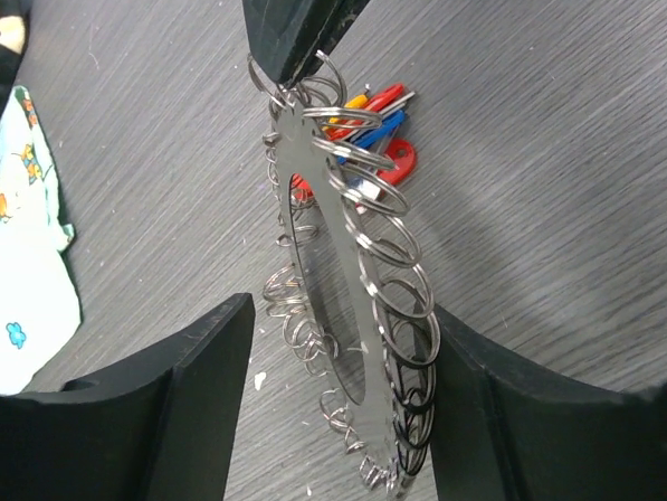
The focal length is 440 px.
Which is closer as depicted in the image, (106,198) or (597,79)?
(597,79)

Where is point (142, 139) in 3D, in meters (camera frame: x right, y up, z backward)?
(-0.148, 0.086, -0.340)

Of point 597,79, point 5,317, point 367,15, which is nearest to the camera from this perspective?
point 597,79

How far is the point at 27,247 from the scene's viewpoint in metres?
0.40

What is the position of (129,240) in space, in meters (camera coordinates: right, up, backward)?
(-0.154, 0.007, -0.331)

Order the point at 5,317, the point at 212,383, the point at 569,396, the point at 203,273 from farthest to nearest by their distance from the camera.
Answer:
1. the point at 5,317
2. the point at 203,273
3. the point at 212,383
4. the point at 569,396

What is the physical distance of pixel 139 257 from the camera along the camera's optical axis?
1.053ft

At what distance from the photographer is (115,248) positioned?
1.113 ft

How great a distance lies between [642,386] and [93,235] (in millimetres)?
375

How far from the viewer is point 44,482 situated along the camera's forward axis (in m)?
0.05

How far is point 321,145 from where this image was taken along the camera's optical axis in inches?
4.68

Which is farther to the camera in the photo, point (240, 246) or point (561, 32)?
point (240, 246)

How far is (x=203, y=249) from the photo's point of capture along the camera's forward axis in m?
0.28

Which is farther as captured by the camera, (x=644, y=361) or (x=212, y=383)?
(x=644, y=361)

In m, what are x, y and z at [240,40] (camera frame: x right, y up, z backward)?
(-0.062, 0.140, -0.294)

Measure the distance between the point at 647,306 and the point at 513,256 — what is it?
0.05 meters

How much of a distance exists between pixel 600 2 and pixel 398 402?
0.600 feet

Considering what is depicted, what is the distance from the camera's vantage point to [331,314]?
0.23 m

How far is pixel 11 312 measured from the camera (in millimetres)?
404

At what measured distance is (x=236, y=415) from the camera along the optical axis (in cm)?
12.5

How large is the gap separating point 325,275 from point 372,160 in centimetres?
11.9

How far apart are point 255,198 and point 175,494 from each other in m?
0.20

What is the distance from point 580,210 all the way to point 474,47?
92 mm
